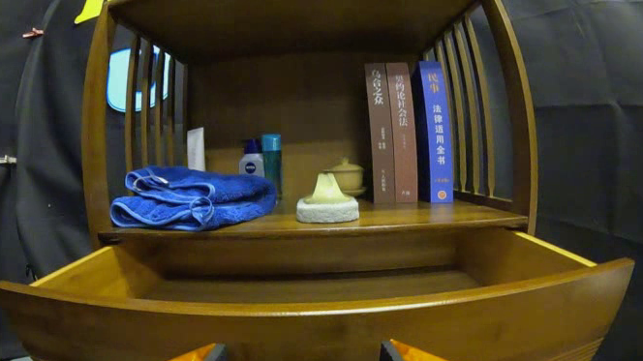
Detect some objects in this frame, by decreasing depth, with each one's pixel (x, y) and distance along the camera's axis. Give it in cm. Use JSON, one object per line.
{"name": "white tube", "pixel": [196, 156], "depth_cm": 56.1}
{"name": "yellow ceramic pot", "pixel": [349, 176], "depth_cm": 54.2}
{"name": "teal bottle", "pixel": [270, 143], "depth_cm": 54.2}
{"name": "brown book", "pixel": [405, 141], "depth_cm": 46.6}
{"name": "brown book", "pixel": [379, 103], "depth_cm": 45.8}
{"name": "blue book", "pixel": [435, 154], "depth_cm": 45.2}
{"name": "white scrub brush", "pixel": [327, 203], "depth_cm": 35.2}
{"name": "blue towel", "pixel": [167, 197], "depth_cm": 35.0}

